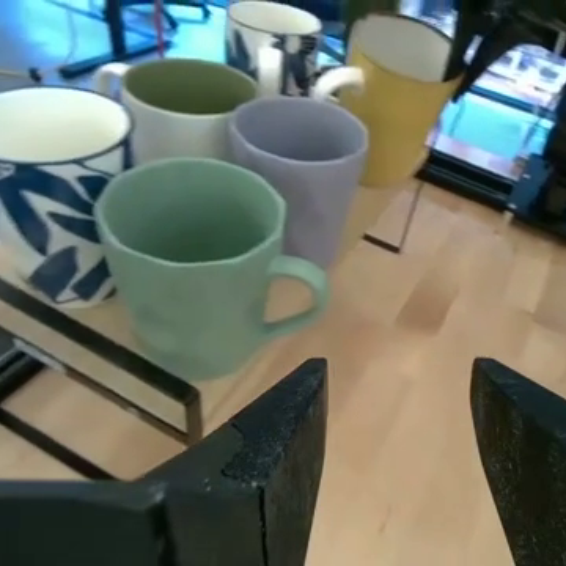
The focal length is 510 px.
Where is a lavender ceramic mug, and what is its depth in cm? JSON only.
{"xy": [299, 139], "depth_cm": 36.0}
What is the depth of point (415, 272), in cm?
63.3
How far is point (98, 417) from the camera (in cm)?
41.9
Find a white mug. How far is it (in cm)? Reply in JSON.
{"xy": [183, 93], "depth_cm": 38.2}
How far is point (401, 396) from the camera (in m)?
0.49
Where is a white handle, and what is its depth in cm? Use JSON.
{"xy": [343, 77], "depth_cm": 39.7}
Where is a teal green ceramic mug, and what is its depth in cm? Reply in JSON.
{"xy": [191, 213], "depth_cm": 28.1}
